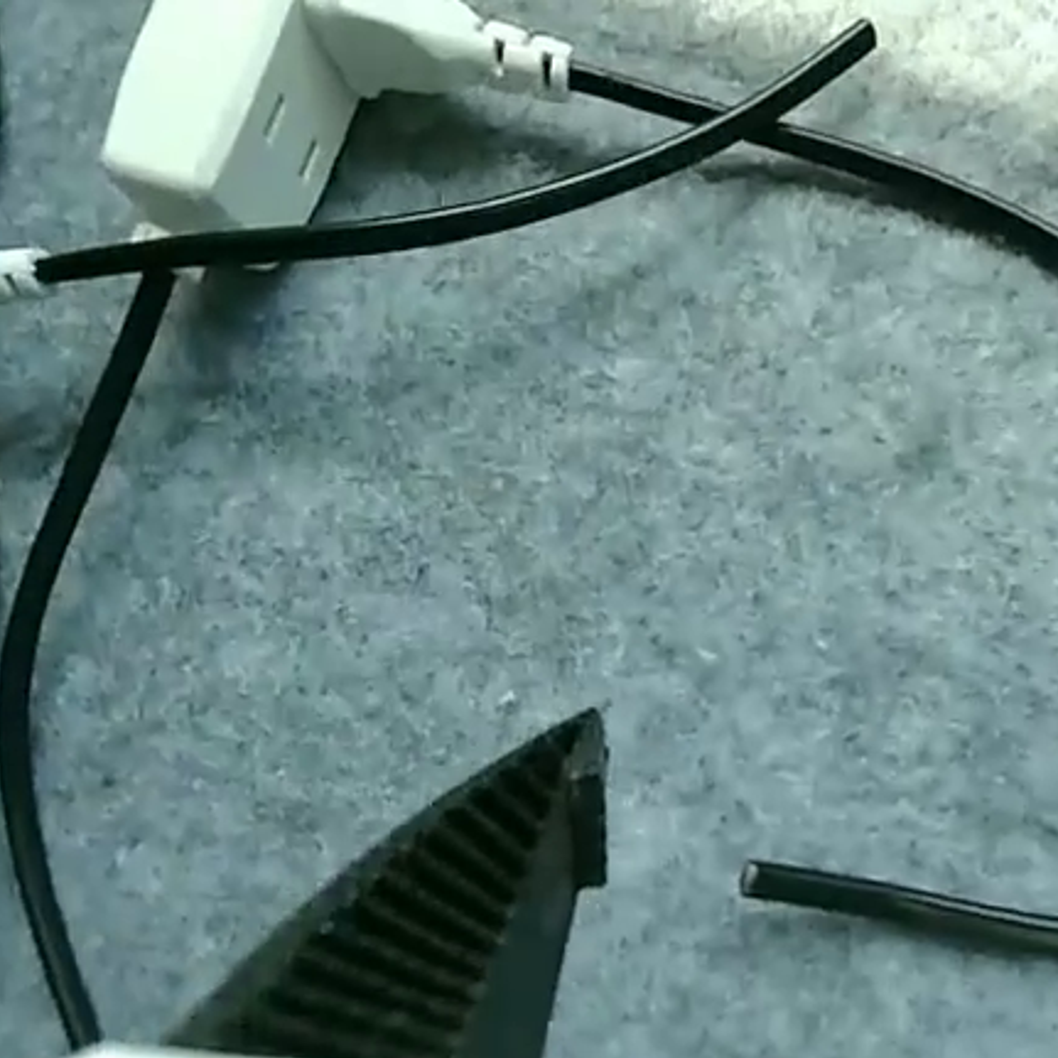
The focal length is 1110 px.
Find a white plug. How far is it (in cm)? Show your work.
Pixel: (433, 38)
Endpoints: (322, 47), (570, 51)
Size in pixels = √((570 − 322)² + (51 − 47)²) = 248 px
Real size ≈ 3.8 cm
Depth = focal length × real size / size in pixels = 1110 × 3.8 / 248 = 17.0 cm
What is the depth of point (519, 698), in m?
0.166
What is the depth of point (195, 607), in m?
0.175
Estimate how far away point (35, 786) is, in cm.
17.4
